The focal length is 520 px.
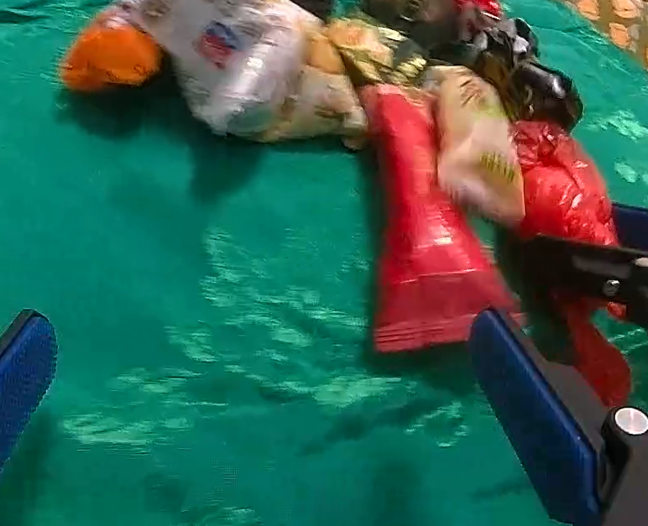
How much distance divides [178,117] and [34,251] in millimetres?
86

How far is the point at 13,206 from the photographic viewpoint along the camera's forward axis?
164 mm

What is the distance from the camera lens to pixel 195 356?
15.1cm

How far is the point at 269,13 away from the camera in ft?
0.549

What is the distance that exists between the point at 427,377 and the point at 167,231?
101 mm

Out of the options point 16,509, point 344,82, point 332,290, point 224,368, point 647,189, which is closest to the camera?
point 16,509

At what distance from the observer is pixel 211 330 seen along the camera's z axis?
15.7 centimetres

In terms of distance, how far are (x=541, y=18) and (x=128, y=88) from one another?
0.315m

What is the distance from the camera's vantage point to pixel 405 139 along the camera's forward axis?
0.609 ft

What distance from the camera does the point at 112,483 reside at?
4.88 inches

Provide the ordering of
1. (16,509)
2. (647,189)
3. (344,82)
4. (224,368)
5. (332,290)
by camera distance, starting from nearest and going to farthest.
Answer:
(16,509)
(224,368)
(332,290)
(344,82)
(647,189)

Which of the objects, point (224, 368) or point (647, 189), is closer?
point (224, 368)

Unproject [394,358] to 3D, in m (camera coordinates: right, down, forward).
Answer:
(0.023, 0.031, 0.164)

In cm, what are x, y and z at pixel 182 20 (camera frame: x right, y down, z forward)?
(-5.2, -9.0, 17.3)

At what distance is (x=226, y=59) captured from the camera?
170 mm

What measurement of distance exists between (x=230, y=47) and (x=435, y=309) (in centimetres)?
11.3

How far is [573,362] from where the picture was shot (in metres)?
0.174

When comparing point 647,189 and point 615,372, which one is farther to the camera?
point 647,189

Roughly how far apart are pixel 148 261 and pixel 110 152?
0.055 m

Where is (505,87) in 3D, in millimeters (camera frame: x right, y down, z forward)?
(88, -79, 223)

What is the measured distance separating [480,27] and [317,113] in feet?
0.393

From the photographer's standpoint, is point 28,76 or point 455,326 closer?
point 455,326

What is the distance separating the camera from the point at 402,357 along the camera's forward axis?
0.540 ft
